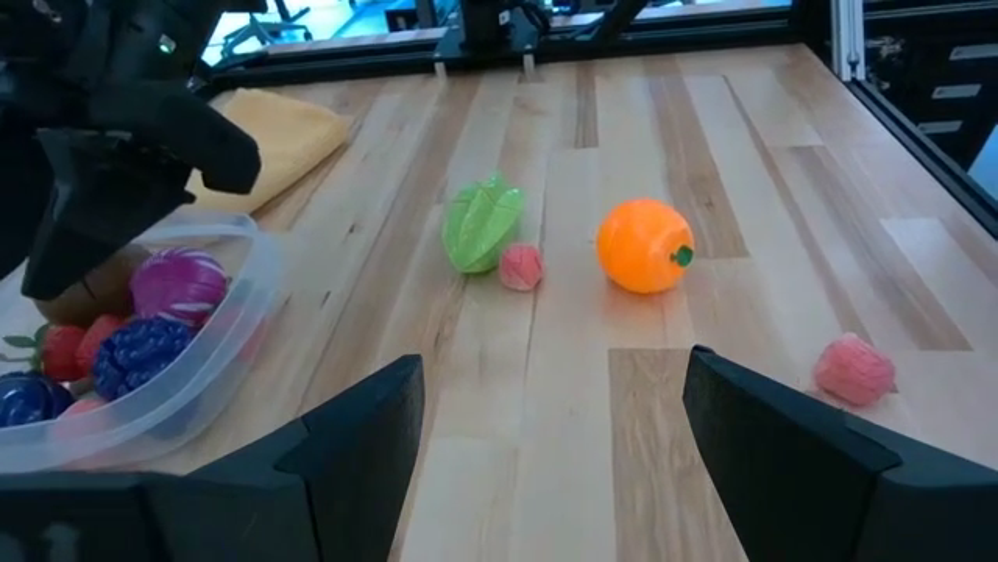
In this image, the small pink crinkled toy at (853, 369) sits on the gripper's right.
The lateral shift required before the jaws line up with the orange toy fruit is 3 inches to the right.
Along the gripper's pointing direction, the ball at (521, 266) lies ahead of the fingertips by 8 inches.
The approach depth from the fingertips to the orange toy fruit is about 7 inches.
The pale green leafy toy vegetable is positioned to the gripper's left.
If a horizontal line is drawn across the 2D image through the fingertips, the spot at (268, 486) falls below it.
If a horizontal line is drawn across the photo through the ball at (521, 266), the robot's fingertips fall below it.
